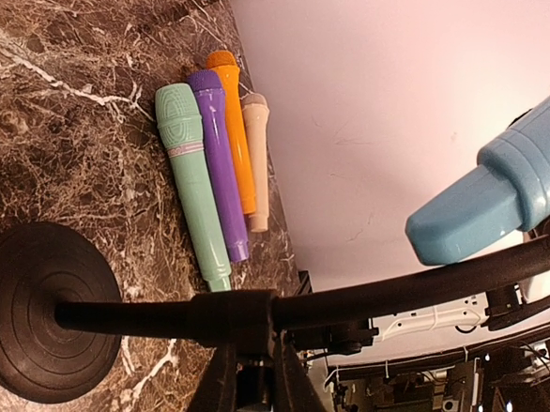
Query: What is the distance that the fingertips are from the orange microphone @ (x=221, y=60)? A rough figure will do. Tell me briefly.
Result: Roughly 405 millimeters.
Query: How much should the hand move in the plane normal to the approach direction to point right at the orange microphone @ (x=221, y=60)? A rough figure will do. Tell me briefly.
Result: It's 42 millimeters left and 77 millimeters up.
